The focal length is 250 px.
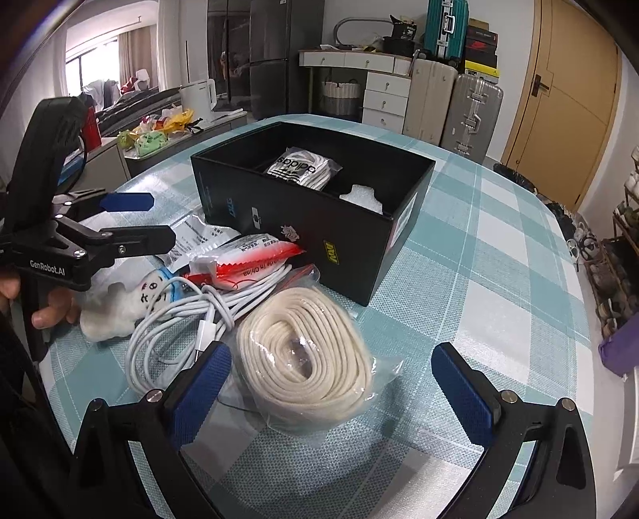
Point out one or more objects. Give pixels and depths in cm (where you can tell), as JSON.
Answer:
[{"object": "red-and-white packet", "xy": [248, 259], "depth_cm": 12.8}, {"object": "open black box", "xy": [303, 224], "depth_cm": 14.9}, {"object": "bagged cream rope coil", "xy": [307, 359]}, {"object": "white cable", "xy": [191, 315]}, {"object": "white plush toy", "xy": [120, 307]}]

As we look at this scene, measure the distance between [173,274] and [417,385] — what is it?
177mm

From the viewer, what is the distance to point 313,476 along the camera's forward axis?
3.78 inches

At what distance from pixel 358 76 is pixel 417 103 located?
0.754 m

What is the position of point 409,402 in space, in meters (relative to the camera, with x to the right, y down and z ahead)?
(0.046, 0.074, 0.126)

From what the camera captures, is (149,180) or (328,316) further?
(149,180)

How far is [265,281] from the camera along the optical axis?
146 mm

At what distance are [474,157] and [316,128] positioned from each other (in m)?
1.705

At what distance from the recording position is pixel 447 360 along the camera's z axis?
0.308 ft

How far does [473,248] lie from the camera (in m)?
0.224

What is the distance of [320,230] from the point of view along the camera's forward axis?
0.145 m

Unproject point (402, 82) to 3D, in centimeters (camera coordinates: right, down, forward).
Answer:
(51.2, -139.6, 129.6)

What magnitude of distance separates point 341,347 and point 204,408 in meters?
0.064

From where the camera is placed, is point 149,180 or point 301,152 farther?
point 149,180

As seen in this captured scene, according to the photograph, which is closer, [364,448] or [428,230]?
[364,448]

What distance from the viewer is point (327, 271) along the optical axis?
6.52 inches

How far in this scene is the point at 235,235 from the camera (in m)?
0.189

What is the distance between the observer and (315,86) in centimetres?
174.5
